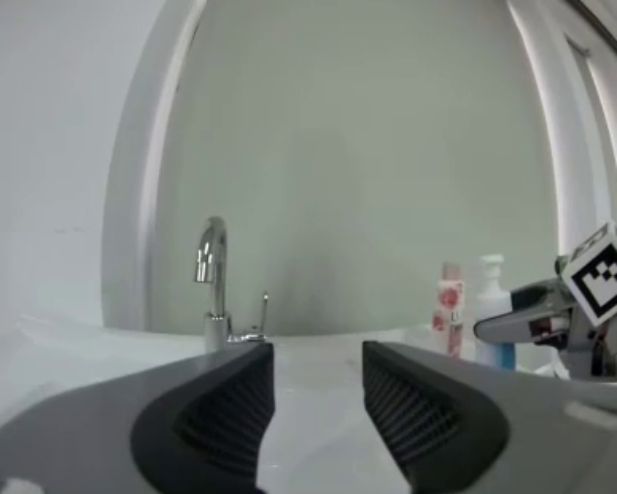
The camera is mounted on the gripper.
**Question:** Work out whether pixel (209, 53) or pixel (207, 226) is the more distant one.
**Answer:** pixel (209, 53)

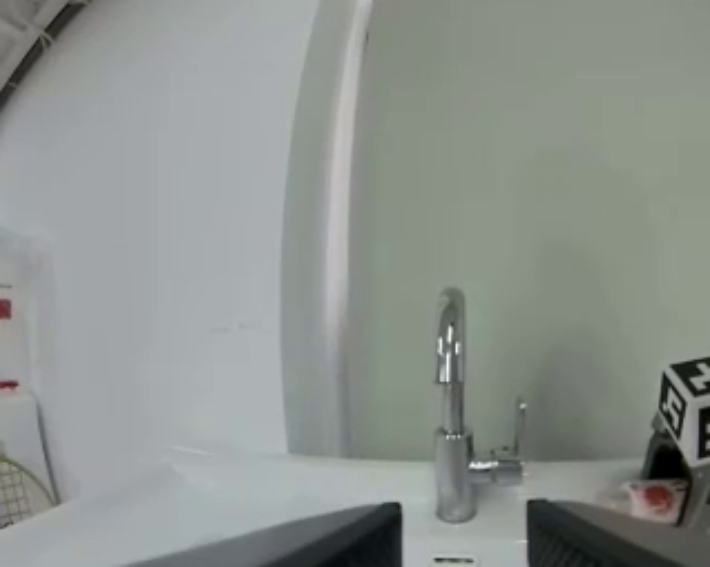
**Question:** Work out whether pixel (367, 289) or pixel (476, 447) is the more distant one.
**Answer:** pixel (367, 289)

